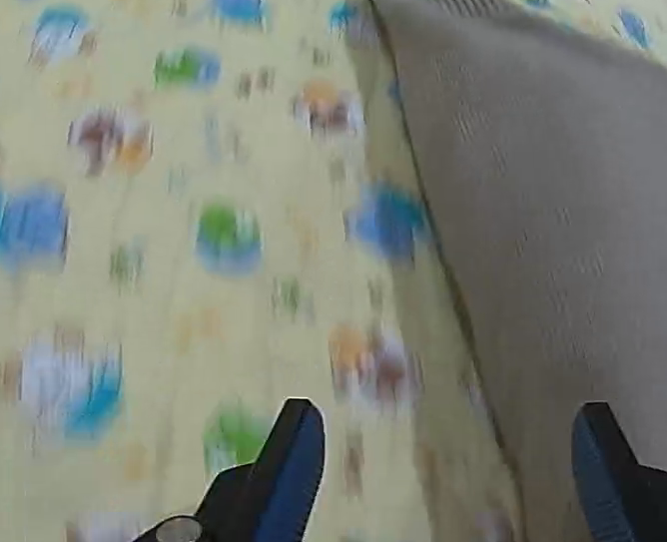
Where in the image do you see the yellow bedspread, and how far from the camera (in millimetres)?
80,206, 197 mm
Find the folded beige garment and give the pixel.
618,225
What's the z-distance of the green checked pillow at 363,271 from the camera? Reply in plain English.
I don't see any green checked pillow in this image.
